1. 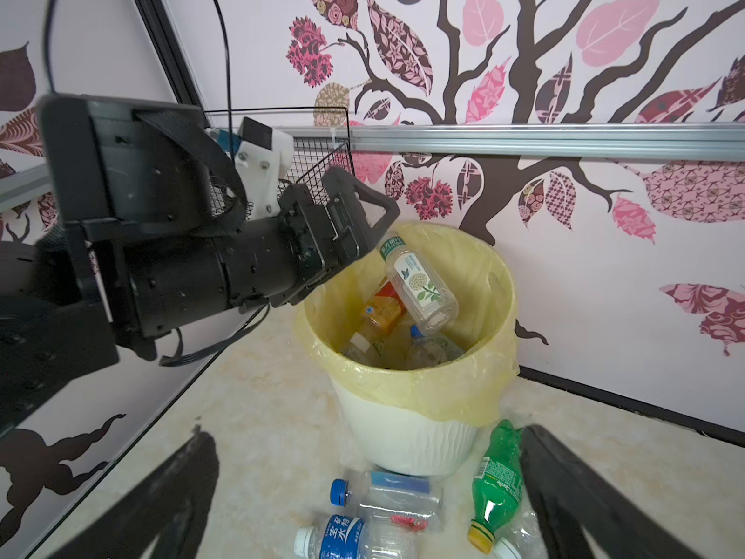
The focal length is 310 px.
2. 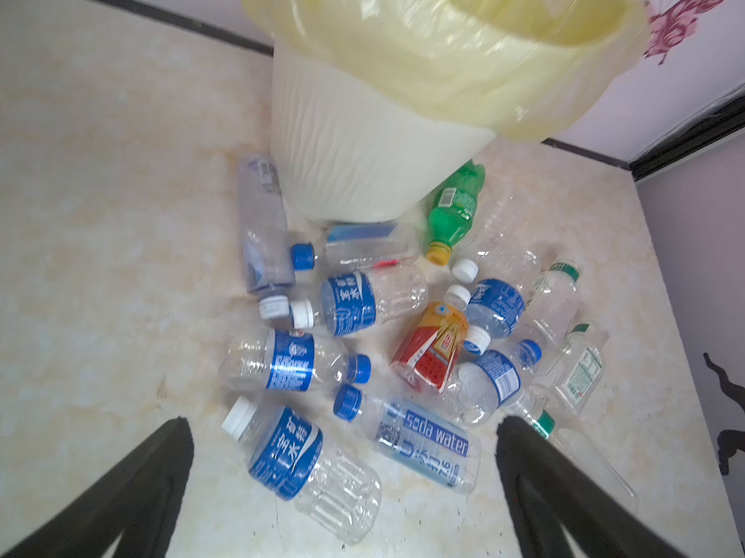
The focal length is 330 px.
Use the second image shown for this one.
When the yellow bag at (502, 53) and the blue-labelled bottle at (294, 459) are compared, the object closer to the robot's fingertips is the yellow bag.
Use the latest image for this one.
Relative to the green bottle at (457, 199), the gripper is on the left.
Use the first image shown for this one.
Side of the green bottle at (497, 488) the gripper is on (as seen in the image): left
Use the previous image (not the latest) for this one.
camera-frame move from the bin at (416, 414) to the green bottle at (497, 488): 0.12 meters to the right, 0.13 meters down and 0.08 meters forward
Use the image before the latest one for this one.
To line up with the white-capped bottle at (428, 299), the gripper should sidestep right.
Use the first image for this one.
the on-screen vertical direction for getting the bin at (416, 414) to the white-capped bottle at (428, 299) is up
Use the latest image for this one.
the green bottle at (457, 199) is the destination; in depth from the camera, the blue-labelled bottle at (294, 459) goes farther
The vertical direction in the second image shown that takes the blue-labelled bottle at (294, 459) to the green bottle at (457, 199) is up.
